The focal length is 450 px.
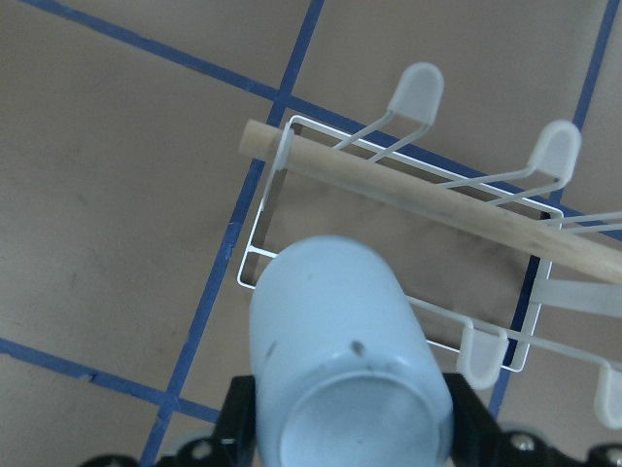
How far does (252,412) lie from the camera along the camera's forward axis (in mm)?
141

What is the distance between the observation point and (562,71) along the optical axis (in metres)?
0.375

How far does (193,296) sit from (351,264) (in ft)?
0.605

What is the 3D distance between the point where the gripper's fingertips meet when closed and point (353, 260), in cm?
5.2

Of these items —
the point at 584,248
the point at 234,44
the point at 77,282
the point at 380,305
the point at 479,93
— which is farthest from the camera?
the point at 479,93

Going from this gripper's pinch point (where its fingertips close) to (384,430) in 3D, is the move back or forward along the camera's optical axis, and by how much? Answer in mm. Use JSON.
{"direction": "back", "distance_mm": 26}

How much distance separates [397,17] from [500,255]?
20.5cm

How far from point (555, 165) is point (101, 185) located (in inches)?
11.32

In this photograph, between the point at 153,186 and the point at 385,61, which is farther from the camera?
the point at 385,61

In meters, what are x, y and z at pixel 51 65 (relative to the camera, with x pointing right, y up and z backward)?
(-0.188, 0.121, -0.325)

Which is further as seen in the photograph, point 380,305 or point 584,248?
point 584,248

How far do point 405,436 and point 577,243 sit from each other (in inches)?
4.20

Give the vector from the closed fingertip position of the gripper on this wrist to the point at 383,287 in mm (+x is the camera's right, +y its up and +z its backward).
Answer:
(14, 38, -8)

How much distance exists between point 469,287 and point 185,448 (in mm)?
289

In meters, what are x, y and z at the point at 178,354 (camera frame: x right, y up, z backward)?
(-0.097, -0.087, -0.325)

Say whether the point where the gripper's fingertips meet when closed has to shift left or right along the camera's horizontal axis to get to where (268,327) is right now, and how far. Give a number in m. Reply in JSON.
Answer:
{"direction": "left", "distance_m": 0.027}

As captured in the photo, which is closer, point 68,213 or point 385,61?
point 68,213

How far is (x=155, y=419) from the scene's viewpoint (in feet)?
1.053

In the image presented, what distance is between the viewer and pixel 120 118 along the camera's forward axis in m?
0.328

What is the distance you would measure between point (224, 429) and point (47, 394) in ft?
0.851

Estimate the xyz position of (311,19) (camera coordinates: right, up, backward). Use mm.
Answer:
(-1, 166, -350)

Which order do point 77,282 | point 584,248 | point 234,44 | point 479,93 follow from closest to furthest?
point 584,248 < point 77,282 < point 234,44 < point 479,93

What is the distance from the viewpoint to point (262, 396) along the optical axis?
138 mm

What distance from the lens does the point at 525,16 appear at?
0.374 metres

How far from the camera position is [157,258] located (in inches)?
12.86

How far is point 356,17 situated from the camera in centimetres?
35.5

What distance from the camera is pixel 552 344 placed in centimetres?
35.7
